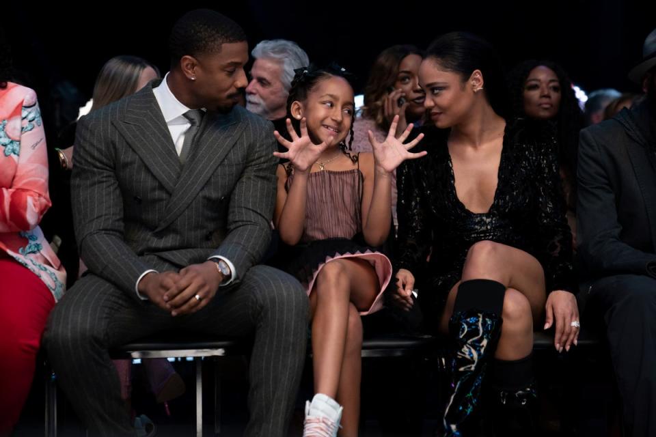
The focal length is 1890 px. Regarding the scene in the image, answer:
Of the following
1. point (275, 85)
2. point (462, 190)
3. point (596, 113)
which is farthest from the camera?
point (596, 113)

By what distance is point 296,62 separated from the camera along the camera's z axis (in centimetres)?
981

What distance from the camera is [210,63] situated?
6617 millimetres

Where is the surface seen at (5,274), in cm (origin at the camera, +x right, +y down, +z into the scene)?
(-106, 18, 620)

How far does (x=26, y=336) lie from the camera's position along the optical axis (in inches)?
231

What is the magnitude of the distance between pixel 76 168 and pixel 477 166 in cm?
156

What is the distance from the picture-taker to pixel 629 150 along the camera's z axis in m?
7.02

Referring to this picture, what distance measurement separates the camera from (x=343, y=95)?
23.5 feet

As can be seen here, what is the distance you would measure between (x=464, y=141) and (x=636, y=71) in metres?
0.71

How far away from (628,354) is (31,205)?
2.01 metres

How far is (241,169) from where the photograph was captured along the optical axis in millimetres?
6629

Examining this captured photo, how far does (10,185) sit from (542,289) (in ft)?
6.14

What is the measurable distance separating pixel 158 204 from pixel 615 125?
72.6 inches

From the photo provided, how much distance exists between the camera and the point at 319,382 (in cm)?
596

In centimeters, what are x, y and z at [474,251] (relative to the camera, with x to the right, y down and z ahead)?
(49, 11, 635)

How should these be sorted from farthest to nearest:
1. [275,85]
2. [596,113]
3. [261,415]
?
[596,113]
[275,85]
[261,415]

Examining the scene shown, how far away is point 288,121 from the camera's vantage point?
6.54m

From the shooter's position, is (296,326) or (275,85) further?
(275,85)

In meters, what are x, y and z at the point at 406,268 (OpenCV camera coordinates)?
(0.28, 0.18, 6.86)

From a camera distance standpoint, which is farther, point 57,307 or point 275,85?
point 275,85

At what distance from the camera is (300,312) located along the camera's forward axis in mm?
5984

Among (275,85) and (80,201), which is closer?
(80,201)

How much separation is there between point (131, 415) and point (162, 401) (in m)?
0.54
